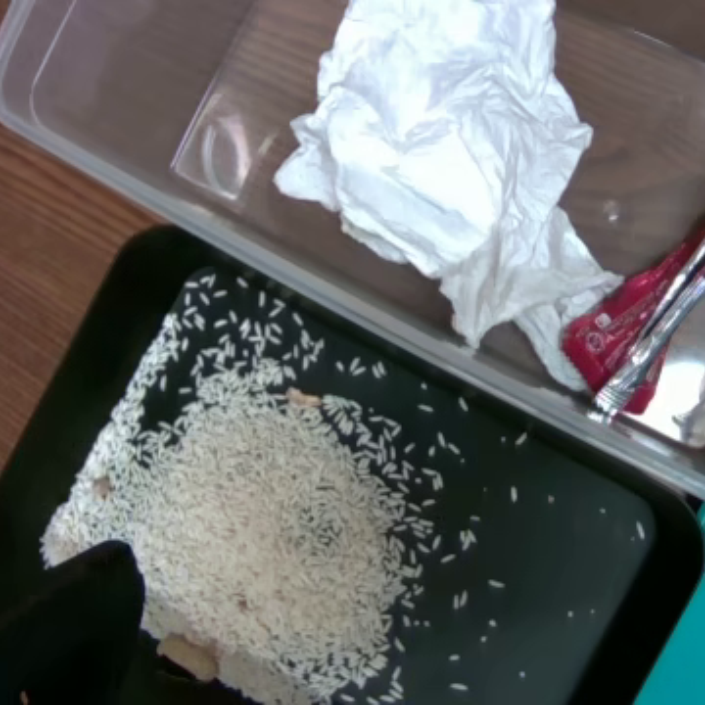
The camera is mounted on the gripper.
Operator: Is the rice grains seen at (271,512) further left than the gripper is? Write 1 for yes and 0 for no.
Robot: 1
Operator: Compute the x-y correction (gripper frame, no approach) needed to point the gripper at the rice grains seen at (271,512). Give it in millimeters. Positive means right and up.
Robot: [-82, -124]
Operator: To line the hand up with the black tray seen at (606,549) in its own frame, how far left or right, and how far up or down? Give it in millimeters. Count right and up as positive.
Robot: [69, -127]
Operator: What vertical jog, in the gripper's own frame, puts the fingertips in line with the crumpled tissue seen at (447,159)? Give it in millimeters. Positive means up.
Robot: 29
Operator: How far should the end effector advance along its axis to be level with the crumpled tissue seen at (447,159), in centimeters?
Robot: 20.3
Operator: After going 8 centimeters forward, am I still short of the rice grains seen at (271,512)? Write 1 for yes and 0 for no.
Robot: 1
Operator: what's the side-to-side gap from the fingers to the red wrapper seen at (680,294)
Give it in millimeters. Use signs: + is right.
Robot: 89
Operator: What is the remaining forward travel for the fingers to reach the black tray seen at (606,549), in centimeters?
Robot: 14.2
